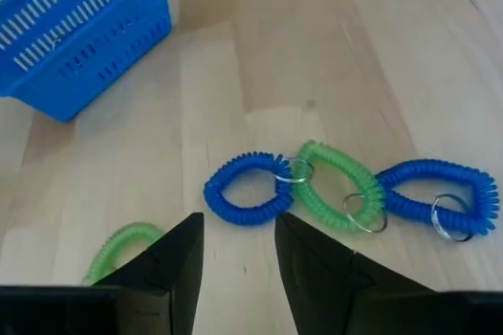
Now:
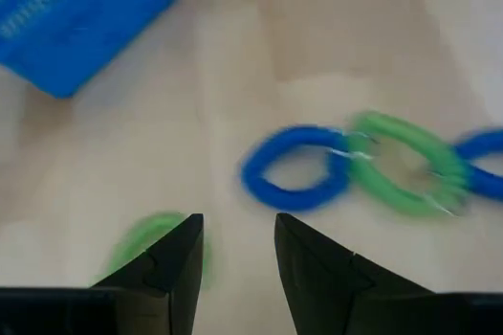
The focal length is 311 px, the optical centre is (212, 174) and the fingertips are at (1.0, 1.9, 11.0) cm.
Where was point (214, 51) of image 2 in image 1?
[193, 82]
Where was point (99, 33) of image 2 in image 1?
[98, 66]
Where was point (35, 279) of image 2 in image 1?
[33, 278]
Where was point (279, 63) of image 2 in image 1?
[247, 94]
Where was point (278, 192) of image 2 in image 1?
[233, 209]
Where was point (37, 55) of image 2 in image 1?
[44, 88]
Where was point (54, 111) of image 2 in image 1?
[58, 132]
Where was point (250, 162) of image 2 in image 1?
[211, 182]
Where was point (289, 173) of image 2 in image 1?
[242, 193]
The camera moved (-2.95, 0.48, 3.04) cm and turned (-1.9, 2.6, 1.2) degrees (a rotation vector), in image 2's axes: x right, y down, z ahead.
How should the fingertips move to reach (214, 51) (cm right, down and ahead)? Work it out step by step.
In image 1: (193, 82)
Lens distortion: small
With the camera's turn undone = (193, 82) rotated by (1.9, -2.6, -1.2) degrees = (176, 71)
Shift in x = 176 - 214 = -38 px
Pixels from centre = 176 - 212 = -36 px
Depth = (focal length * move right - pixels from centre * move ahead) / shift = (311 * (-2.95) - (-36) * 3.04) / (-38) = (-917.45 - (-109.44)) / (-38) = -808.01 / (-38) = 21.3 cm
Right of the camera = (x - centre x) * depth / focal length = (214 - 212) * 21.3 / 311 = 0.1 cm
Down from the camera = (y - centre y) * depth / focal length = (51 - 174) * 21.3 / 311 = -8.4 cm
Offset = (right, down, depth) - fingertips = (0.1, -8.4, 21.3) - (1.0, 1.9, 11.0) = (-0.9, -10.3, 10.3) cm
Between the fingers? no
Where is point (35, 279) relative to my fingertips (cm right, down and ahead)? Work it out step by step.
In image 1: (33, 278)
Lens distortion: small, but the shift is too small to rely on once the turn is undone
Depth by eye ~ 17.4 cm
Right of the camera ~ -10.0 cm
Down from the camera ~ 6.0 cm
Offset = (right, down, depth) - fingertips = (-10.0, 6.0, 17.4) - (1.0, 1.9, 11.0) = (-11.0, 4.1, 6.4) cm
Between the fingers? no
